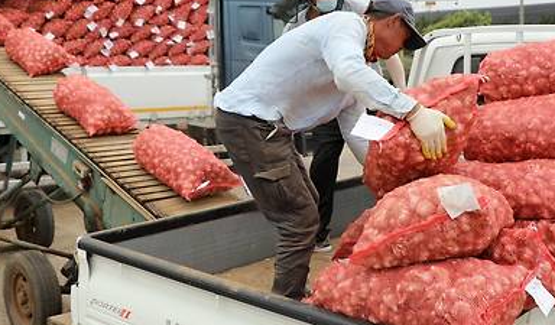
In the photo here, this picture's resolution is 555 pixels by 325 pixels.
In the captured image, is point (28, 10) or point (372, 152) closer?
point (372, 152)

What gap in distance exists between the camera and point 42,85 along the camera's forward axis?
5.78 metres

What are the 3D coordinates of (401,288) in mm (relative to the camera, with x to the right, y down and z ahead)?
(366, 372, 2408)

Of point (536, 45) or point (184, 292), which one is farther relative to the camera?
point (536, 45)

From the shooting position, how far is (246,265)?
13.8 ft

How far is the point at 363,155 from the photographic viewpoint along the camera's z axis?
442 centimetres

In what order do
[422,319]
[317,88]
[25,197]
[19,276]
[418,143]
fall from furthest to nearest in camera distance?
[25,197], [19,276], [317,88], [418,143], [422,319]

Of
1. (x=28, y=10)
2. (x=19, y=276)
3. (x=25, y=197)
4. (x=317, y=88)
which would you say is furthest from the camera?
(x=28, y=10)

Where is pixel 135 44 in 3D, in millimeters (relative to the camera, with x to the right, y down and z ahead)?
(-1620, -1348, 8974)

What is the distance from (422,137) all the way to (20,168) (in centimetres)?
705

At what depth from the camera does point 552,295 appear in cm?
263

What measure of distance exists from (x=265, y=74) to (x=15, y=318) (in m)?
2.80

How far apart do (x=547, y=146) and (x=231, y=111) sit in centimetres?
134

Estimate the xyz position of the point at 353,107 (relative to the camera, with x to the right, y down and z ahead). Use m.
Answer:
(0.44, -0.32, 4.66)

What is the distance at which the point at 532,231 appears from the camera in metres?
2.70

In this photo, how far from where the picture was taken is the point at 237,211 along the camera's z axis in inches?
164

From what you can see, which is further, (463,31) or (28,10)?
(28,10)

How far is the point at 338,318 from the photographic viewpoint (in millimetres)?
2442

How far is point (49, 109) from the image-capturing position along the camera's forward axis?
17.8 feet

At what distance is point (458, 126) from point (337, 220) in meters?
2.15

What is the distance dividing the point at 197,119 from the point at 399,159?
6.73m

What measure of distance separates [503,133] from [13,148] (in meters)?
4.86

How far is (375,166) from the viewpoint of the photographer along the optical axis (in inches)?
117
